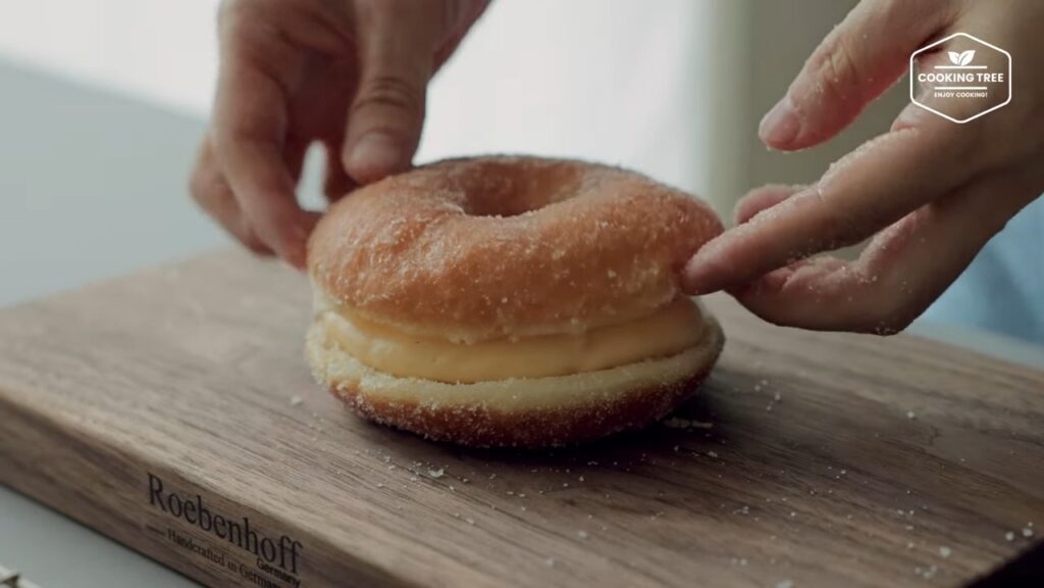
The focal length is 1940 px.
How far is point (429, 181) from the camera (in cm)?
45.9
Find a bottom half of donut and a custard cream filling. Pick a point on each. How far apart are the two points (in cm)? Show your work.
Bottom half of donut: at (519, 395), depth ≈ 42.2 cm
Custard cream filling: at (516, 353), depth ≈ 42.4 cm
Offset in the image plane ≈ 0.9 cm
Depth offset = 42.4 − 42.2 = 0.2 cm
Total distance = √(offset in the image plane² + depth offset²) = √(0.9² + 0.2²) = 0.9 cm
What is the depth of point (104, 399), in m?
0.460
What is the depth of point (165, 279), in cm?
54.8
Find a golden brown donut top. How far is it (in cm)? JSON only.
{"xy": [506, 248], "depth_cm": 41.8}
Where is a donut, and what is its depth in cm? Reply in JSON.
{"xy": [510, 301], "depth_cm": 41.7}
